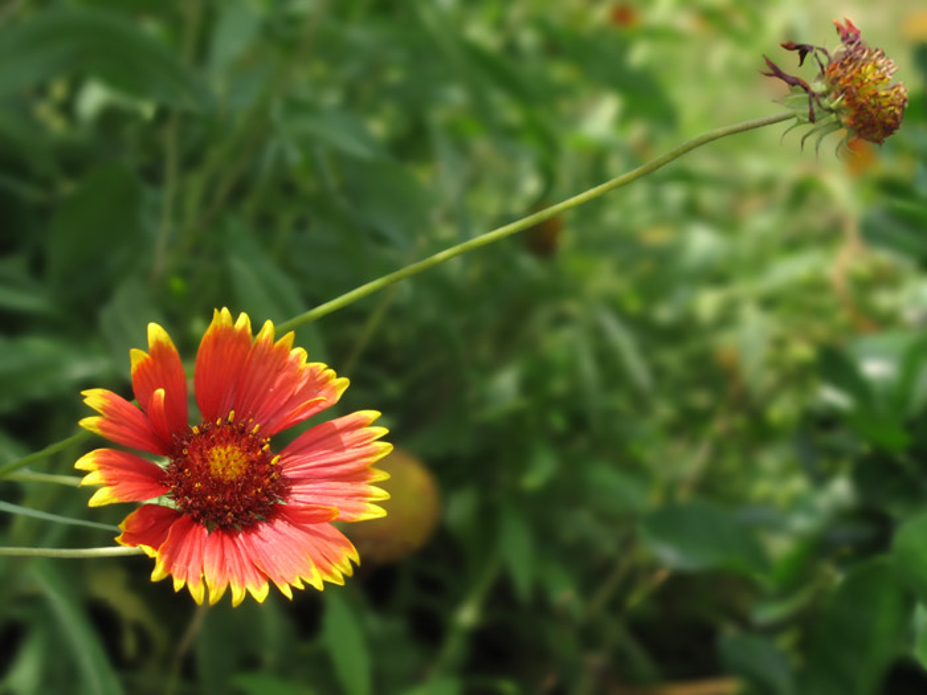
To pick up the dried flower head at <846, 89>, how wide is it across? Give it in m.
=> 0.027 m.
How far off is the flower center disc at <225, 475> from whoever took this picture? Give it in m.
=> 0.325 m.
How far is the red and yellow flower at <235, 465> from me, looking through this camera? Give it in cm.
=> 33.0 cm.
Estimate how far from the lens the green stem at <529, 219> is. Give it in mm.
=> 291 mm.
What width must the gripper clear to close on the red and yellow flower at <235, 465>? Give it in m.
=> 0.062 m.
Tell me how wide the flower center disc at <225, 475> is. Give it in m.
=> 0.022 m.
